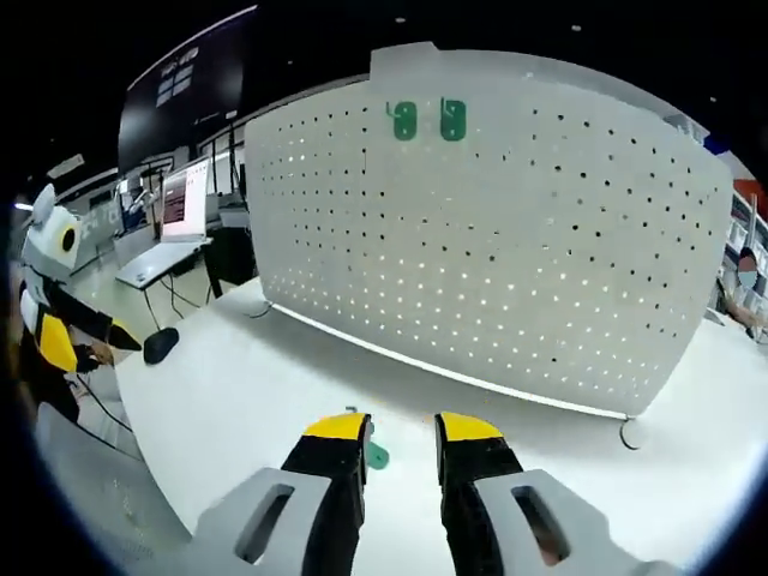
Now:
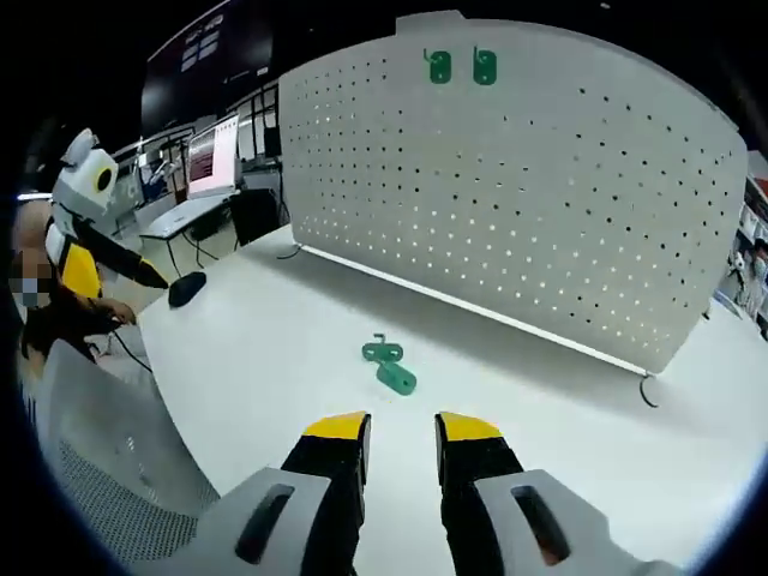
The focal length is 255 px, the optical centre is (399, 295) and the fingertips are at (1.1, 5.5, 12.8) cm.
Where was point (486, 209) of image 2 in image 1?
[458, 256]
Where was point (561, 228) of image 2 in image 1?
[538, 271]
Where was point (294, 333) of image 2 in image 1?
[267, 404]
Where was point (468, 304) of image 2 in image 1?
[439, 368]
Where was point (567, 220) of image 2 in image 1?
[545, 262]
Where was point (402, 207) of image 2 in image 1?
[372, 260]
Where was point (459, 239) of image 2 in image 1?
[429, 290]
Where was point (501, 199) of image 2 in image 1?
[473, 245]
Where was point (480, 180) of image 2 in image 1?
[451, 226]
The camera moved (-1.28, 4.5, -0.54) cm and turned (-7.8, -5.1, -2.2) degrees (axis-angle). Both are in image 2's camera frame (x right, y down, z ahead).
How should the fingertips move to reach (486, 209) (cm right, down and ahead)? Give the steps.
In image 1: (458, 256)
Lens distortion: too large to triangulate
Estimated depth ≈ 26.8 cm
Right of the camera ≈ 10.0 cm
Down from the camera ≈ -9.8 cm
Offset = (right, down, depth) - fingertips = (10.0, -9.8, 26.8) - (1.1, 5.5, 12.8) = (8.9, -15.3, 14.0) cm
Would closing now pinch that exact spot? no
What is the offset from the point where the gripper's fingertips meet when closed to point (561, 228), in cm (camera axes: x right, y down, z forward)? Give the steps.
In image 1: (538, 271)
Lens distortion: too large to triangulate
Estimated depth ≈ 22.8 cm
Right of the camera ≈ 17.5 cm
Down from the camera ≈ -7.2 cm
Offset = (right, down, depth) - fingertips = (17.5, -7.2, 22.8) - (1.1, 5.5, 12.8) = (16.4, -12.7, 10.0) cm
Would closing now pinch that exact spot? no
